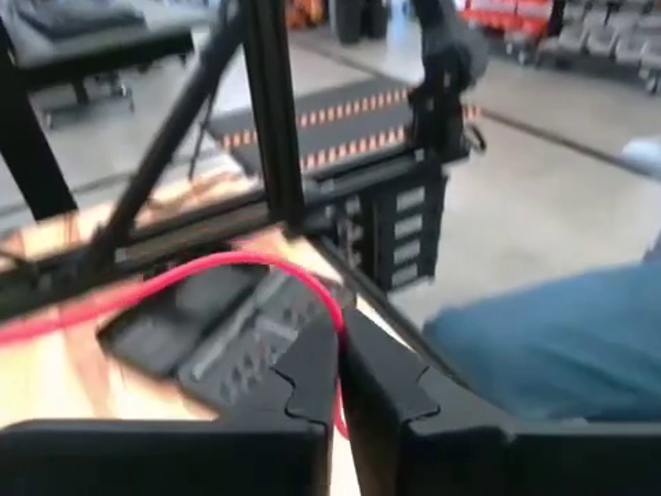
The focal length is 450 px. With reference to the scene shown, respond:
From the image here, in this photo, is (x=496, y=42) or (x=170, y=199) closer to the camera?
(x=170, y=199)

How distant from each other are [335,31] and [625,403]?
14.841 feet

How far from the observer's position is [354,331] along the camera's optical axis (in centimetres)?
9.1

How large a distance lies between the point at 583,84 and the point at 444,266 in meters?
2.198

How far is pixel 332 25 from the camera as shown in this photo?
4537 mm

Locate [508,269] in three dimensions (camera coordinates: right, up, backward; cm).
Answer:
(61.7, -7.4, -159.3)

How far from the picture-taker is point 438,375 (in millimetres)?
72

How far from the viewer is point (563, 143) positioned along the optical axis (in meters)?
2.358

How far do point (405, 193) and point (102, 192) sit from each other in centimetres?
198.0

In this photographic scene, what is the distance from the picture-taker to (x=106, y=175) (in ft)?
7.541

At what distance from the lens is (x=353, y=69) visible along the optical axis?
351.4cm

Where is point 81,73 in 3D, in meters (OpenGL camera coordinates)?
(-0.413, 0.290, -0.713)

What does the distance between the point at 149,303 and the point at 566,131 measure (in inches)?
102.46

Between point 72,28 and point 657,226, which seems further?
point 657,226

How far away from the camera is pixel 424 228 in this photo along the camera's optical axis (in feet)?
2.107

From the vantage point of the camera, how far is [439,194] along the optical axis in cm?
62.6

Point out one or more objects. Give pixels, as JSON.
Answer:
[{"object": "red cord", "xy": [336, 328]}]

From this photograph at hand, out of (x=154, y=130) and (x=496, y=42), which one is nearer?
(x=154, y=130)
